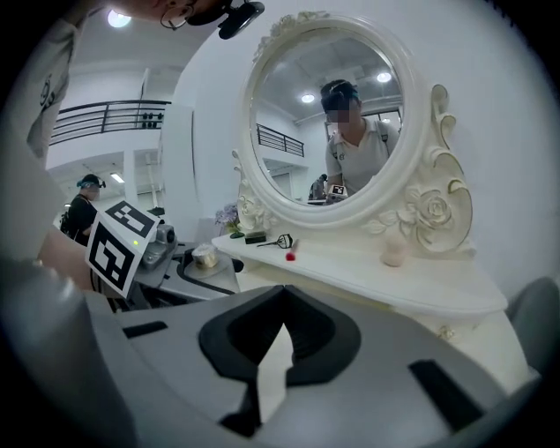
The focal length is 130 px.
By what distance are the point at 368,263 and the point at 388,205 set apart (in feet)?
0.378

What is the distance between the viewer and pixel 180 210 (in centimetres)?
91.9

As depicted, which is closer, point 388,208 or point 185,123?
point 388,208

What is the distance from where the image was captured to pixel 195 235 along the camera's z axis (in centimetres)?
101.8

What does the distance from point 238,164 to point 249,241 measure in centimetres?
28.3

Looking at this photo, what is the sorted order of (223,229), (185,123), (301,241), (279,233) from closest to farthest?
(301,241)
(279,233)
(223,229)
(185,123)

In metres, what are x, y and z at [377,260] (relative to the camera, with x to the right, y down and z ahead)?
(0.185, 0.071, 0.216)

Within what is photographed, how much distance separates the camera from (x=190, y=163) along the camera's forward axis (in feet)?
3.089

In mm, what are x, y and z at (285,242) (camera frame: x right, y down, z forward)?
(13, 46, 337)

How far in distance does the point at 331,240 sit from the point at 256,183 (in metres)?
0.278

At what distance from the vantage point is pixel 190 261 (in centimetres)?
16.8

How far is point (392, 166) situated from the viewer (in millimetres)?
184

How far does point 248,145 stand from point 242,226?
30.4 cm

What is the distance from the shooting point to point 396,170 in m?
0.178

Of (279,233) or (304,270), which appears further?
(279,233)

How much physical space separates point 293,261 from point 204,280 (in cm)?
17.1

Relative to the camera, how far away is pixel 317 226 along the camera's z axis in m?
0.304

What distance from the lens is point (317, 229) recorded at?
1.025 feet

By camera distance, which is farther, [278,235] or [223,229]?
[223,229]

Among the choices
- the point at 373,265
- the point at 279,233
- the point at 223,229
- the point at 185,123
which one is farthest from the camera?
the point at 185,123

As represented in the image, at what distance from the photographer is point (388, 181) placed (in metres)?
0.191

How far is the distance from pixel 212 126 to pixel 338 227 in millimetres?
885

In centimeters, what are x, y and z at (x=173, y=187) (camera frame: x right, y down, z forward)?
(-83.4, -28.1, 86.1)
